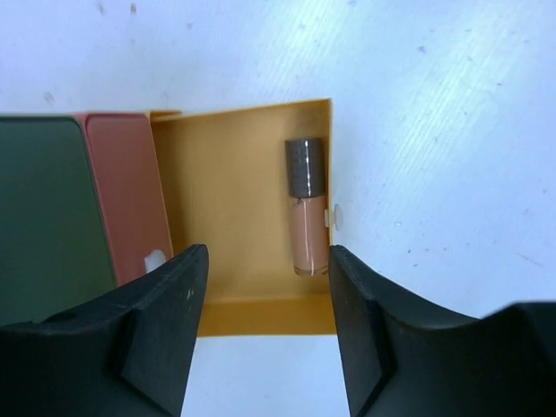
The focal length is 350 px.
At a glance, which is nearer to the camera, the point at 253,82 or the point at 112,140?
the point at 112,140

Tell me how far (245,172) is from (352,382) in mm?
230

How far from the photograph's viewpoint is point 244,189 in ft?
1.036

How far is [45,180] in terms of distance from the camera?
128 mm

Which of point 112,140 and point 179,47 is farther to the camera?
point 179,47

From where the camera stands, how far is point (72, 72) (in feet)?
0.984

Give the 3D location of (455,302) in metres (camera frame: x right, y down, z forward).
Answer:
(0.170, 0.090, 0.331)

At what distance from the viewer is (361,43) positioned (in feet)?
0.909

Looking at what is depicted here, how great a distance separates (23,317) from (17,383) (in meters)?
0.087

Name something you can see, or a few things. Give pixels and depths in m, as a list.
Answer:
- yellow drawer (214, 201): 0.321 m
- drawer bottle (307, 218): 0.288 m
- tier (126, 192): 0.188 m
- desk (439, 130): 0.290 m

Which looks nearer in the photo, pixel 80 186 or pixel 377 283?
pixel 377 283

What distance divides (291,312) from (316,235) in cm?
7.7

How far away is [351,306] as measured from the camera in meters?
0.103

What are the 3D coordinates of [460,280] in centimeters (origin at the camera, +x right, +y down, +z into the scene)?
(17.2, 6.7, 32.5)

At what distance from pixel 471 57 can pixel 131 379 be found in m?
0.313

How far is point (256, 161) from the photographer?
12.14 inches

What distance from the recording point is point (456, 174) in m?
0.299

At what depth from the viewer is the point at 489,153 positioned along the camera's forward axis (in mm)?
292
